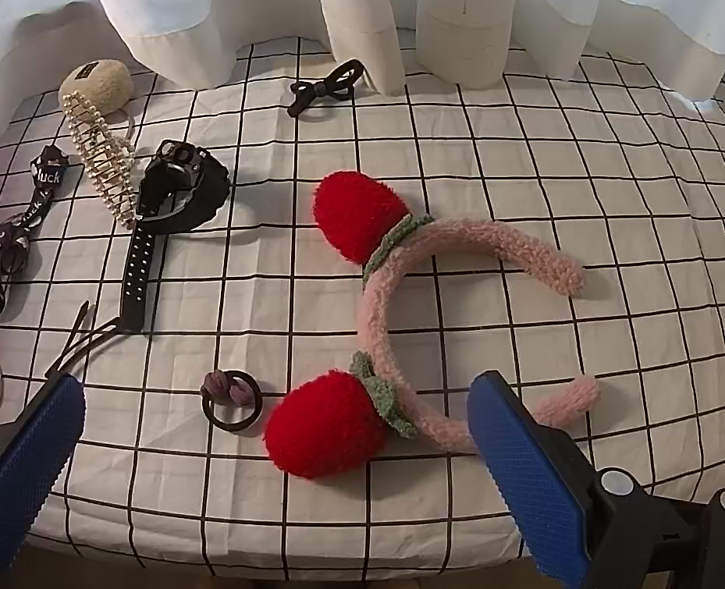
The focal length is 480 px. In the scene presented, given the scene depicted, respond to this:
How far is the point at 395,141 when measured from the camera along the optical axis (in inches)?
14.19

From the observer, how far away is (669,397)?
0.907ft

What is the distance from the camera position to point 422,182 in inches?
13.59

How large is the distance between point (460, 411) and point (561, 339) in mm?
83

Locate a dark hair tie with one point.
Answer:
(232, 395)

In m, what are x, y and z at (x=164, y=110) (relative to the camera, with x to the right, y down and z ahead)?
(-0.172, -0.163, 0.379)

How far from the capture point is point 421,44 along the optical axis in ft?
1.230

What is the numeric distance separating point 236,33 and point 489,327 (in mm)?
346

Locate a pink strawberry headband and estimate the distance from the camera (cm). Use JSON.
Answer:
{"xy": [383, 301], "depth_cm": 27.2}

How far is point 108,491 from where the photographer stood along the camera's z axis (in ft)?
0.815

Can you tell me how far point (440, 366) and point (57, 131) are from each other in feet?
1.302

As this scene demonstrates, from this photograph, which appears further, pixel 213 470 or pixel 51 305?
pixel 51 305

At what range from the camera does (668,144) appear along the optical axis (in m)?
0.367

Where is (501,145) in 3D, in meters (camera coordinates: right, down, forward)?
(0.114, -0.115, 0.361)

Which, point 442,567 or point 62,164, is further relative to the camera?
point 62,164

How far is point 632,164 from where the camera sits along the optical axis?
1.169ft

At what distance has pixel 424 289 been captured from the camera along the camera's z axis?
31.0 centimetres

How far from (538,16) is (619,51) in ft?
0.411

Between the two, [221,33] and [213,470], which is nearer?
[213,470]
